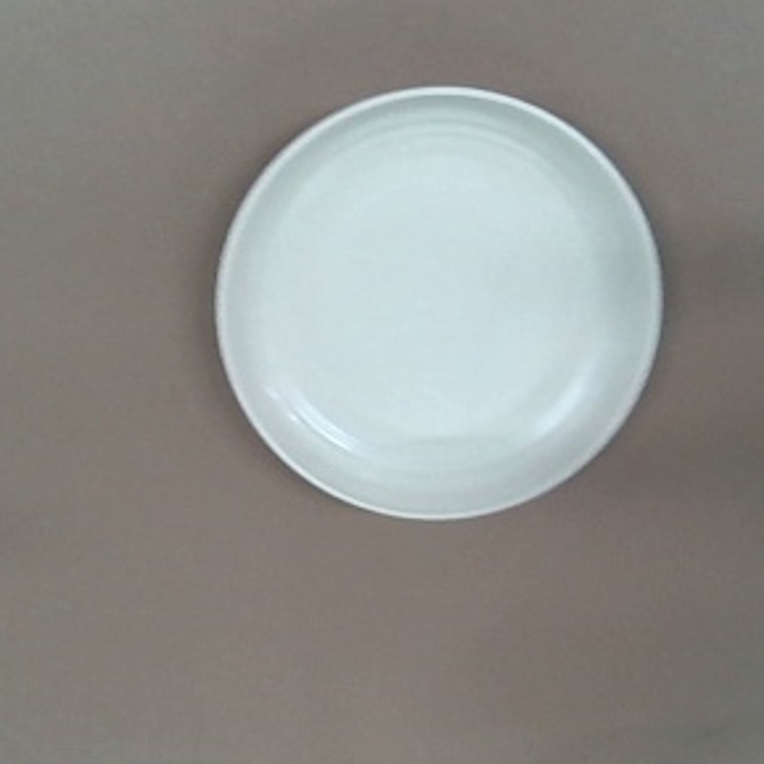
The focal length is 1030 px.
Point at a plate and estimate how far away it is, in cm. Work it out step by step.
Position in the image: (440, 284)
Edge pixels: (218, 302), (659, 302)
Apparent span = 659 - 218 = 441 px
True span ≈ 19.7 cm
Distance = focal length * true span / apparent span = 1030 * 19.7 / 441 = 46.0 cm
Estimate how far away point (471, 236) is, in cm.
46.6
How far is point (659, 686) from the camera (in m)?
0.562
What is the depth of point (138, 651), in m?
0.545
